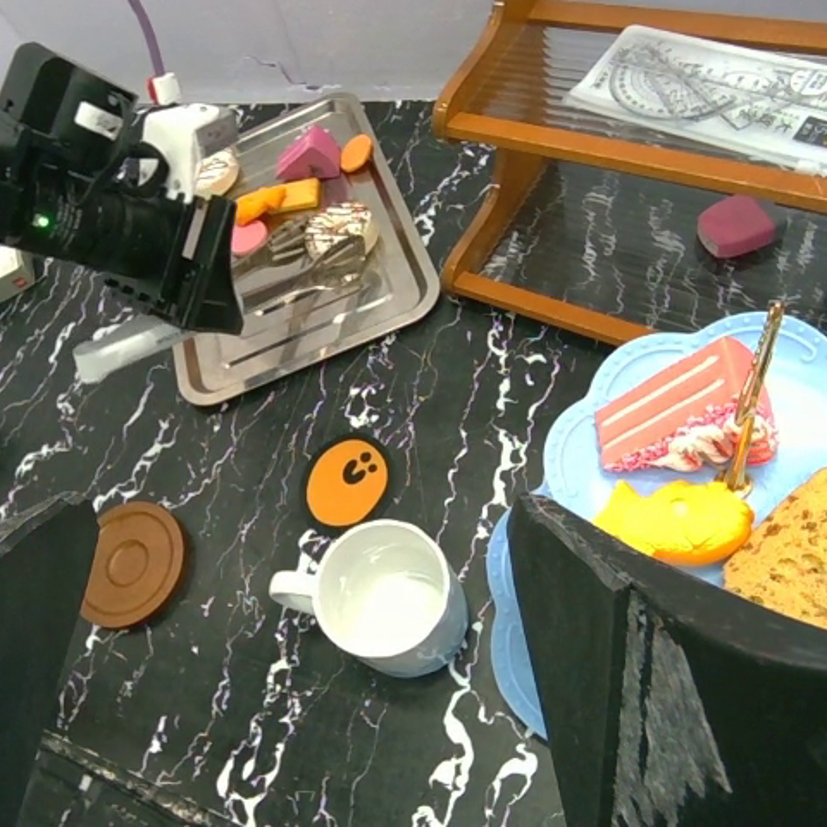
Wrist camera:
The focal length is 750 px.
Euclidean distance to the white mug at column 381, row 595 from fingertips = 373 mm
